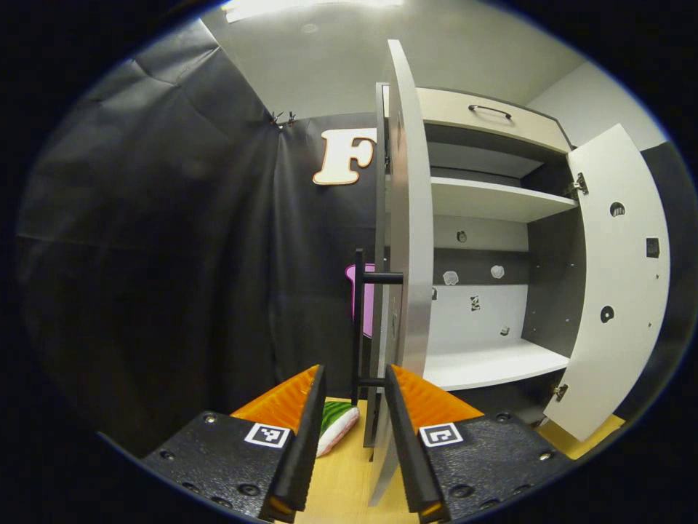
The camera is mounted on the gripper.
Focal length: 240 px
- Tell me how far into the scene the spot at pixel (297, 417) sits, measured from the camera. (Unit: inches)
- 3.1 inches.
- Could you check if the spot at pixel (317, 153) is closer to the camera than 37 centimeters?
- no
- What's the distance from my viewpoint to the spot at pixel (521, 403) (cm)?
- Depth: 45.0 centimeters.
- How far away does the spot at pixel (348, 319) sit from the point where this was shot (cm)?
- Close to 80.4 centimeters.
